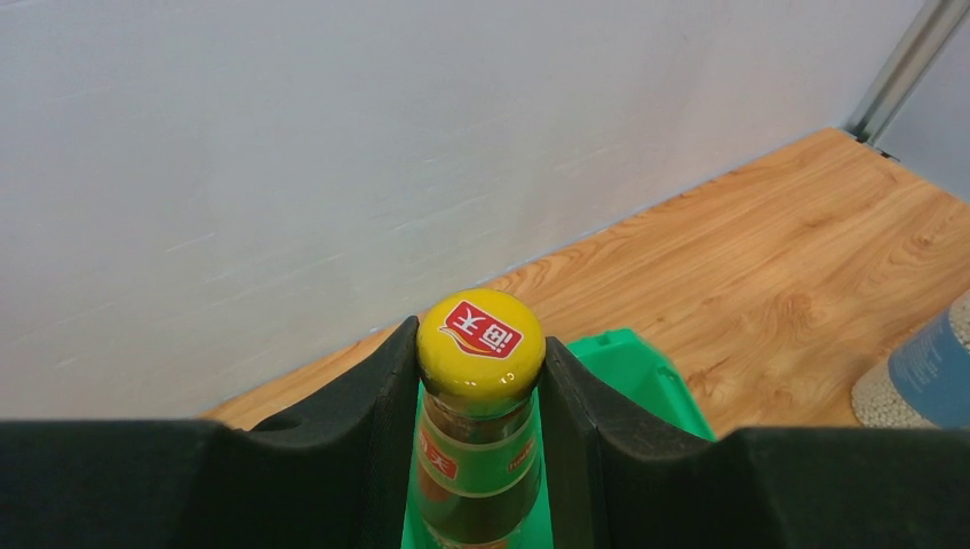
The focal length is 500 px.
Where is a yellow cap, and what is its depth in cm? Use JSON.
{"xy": [479, 332], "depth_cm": 12.3}
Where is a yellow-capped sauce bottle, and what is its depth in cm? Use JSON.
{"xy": [476, 463], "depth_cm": 14.5}
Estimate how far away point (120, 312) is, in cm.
23.5
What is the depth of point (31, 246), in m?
0.195
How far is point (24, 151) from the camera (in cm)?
17.4
